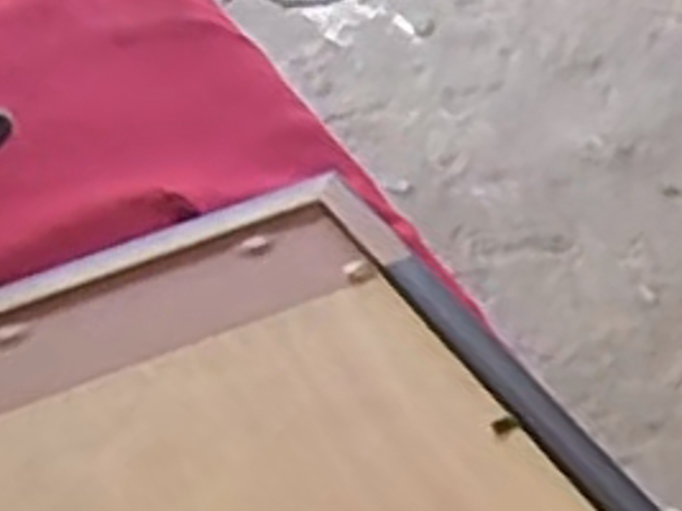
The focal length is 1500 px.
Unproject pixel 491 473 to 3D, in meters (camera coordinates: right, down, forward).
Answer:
(0.039, 0.057, 0.399)

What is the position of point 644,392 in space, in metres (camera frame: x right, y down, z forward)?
(0.311, 0.142, 1.595)

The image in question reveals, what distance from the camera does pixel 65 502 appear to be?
393mm

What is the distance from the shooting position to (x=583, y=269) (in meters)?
1.746

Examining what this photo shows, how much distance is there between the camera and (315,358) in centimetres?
43.5

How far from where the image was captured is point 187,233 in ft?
1.546

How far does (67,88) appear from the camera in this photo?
0.559 metres

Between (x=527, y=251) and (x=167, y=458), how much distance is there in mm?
1391

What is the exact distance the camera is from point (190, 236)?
47.1 centimetres

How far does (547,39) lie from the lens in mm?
2141

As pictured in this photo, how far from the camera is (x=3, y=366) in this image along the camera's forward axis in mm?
430

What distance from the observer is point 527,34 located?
2.147 meters

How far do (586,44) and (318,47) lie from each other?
1.199 feet

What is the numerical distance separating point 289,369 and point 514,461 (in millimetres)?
70

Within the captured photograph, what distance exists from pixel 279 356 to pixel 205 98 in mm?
147

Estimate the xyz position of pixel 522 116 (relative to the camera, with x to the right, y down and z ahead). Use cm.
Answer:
(23.1, -17.9, 198.1)

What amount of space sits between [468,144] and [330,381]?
1534mm
